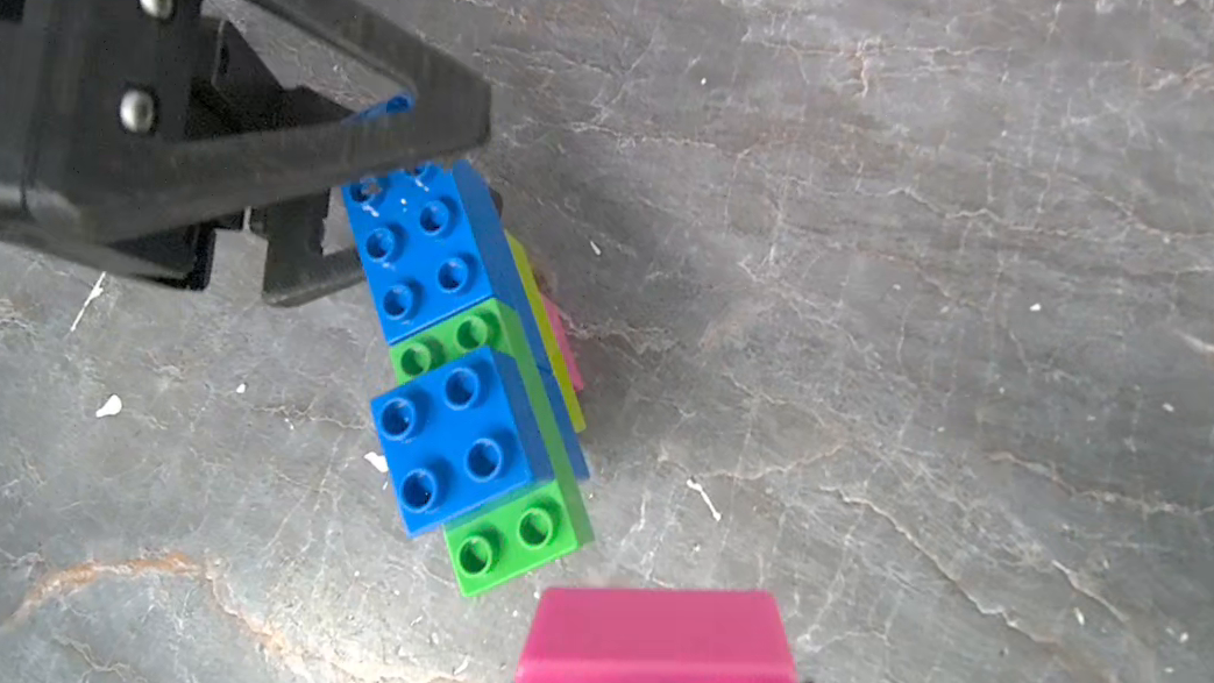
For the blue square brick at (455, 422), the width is 0.036 m.
